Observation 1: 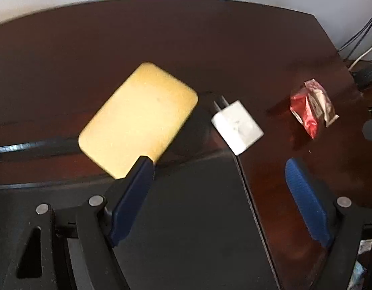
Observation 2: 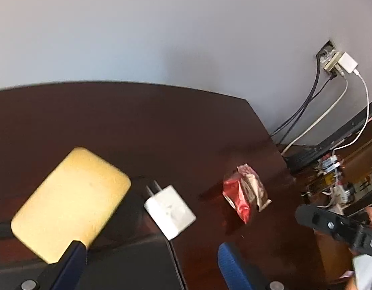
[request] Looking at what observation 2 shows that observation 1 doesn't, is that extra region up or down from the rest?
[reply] Up
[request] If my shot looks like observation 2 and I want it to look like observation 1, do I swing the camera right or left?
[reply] Left
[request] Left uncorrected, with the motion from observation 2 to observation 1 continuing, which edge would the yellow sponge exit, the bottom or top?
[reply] Top
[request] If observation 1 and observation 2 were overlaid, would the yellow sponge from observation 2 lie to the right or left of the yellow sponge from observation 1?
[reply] Left
